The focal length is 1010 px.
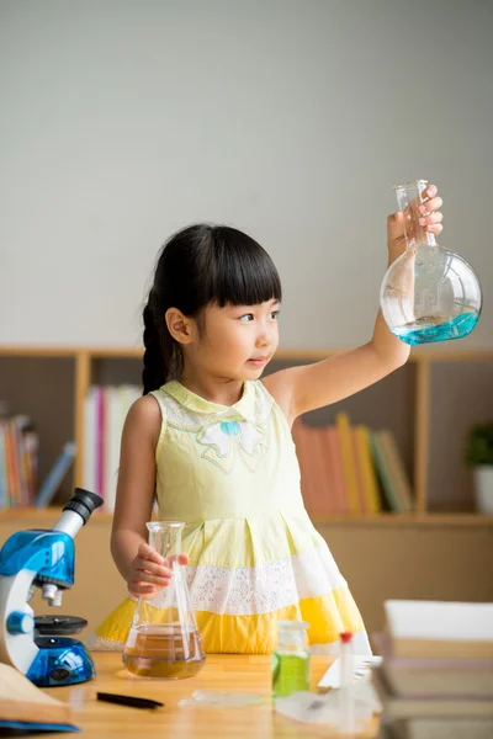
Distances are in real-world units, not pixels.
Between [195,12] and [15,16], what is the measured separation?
1.90 ft

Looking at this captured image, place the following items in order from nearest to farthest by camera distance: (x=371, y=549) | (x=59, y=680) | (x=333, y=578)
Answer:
(x=59, y=680)
(x=333, y=578)
(x=371, y=549)

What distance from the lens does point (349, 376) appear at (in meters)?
1.64

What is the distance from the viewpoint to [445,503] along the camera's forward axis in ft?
10.3

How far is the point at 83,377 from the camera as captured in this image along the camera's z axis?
9.68 feet

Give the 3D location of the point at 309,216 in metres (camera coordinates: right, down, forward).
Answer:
(0.20, -0.48, 3.18)

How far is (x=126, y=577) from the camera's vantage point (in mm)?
1282

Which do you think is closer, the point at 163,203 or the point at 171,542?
the point at 171,542

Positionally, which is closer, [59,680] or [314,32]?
[59,680]

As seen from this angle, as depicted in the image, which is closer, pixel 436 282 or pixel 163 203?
pixel 436 282

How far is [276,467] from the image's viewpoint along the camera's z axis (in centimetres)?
150

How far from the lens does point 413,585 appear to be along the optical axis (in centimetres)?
285

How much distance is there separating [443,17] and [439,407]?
1223 millimetres

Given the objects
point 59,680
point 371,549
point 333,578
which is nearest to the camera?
point 59,680

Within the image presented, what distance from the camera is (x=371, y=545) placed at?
9.36 feet

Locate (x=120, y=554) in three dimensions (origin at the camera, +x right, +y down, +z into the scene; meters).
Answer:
(-0.17, 0.25, 1.37)

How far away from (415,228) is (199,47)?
212cm

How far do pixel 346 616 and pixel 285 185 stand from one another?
197 centimetres

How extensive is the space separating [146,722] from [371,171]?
8.09 feet

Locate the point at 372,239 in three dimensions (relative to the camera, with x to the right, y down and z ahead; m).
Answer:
(0.40, -0.41, 3.17)

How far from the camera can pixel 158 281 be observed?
5.25 feet

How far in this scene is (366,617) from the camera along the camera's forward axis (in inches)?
110

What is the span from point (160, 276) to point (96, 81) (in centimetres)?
183
